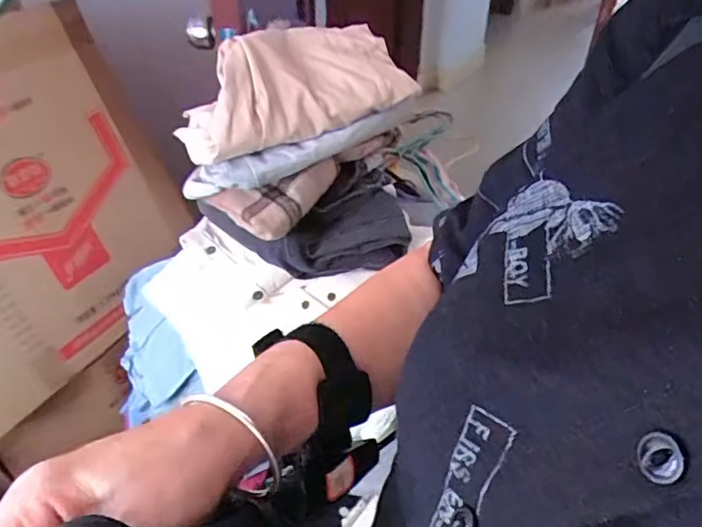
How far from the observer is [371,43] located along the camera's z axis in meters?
0.641

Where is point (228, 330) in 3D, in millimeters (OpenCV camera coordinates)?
(-156, 85, 695)

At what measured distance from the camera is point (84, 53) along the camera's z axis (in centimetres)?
103.1

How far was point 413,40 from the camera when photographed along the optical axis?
2.531 m

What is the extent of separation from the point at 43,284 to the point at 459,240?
2.547 feet

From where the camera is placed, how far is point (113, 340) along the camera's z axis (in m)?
0.967

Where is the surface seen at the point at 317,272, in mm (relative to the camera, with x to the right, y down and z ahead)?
(-41, 11, 669)

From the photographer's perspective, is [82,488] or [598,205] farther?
[82,488]

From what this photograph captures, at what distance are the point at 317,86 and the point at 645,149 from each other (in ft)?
1.505

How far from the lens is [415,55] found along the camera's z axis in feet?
8.458

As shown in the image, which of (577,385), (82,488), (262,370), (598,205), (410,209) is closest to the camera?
(577,385)

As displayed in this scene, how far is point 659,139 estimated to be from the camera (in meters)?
0.189

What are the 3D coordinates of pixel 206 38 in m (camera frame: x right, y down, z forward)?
(-0.238, -0.370, 0.904)

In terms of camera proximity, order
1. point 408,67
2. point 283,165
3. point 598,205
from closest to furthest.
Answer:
1. point 598,205
2. point 283,165
3. point 408,67

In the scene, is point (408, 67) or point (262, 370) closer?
point (262, 370)

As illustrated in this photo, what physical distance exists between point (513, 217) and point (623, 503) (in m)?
0.113

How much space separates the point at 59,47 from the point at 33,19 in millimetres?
72

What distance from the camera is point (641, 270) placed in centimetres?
16.9

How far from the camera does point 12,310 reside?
0.825 m

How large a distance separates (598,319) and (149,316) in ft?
2.517

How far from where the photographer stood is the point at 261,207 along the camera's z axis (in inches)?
23.61

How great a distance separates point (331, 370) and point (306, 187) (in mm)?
346

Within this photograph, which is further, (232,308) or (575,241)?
(232,308)
